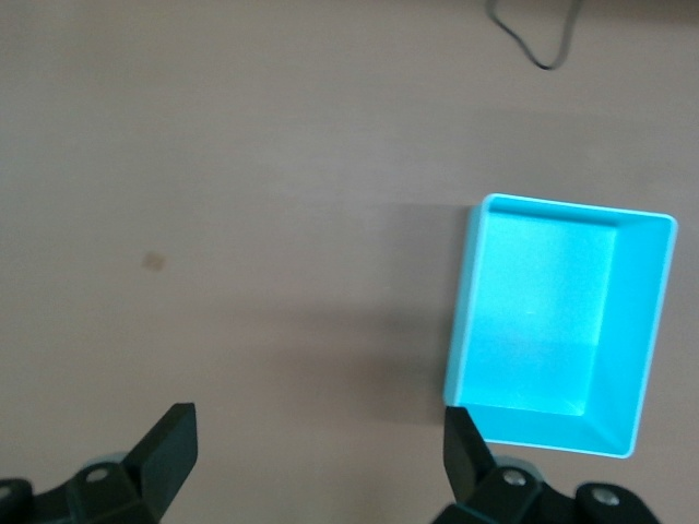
[request] Say the depth of the surface at (191, 437). Reply in plain English.
[reply] The camera is 14.5 cm from the surface at (191, 437).
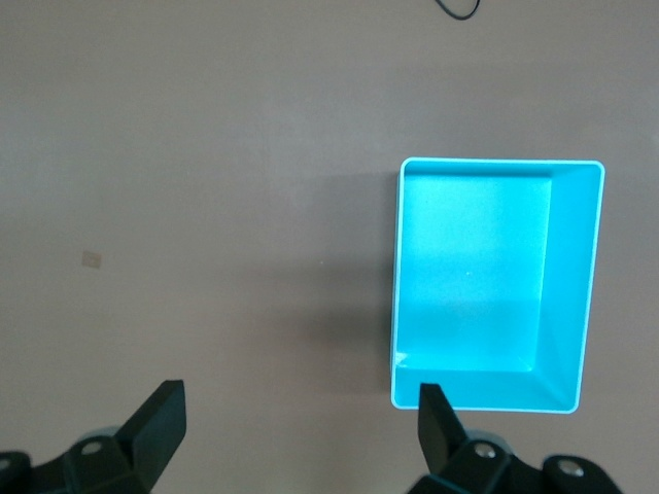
[request] Say the depth of the surface at (522, 134). Reply in plain English.
[reply] The camera is 56.2 cm from the surface at (522, 134).
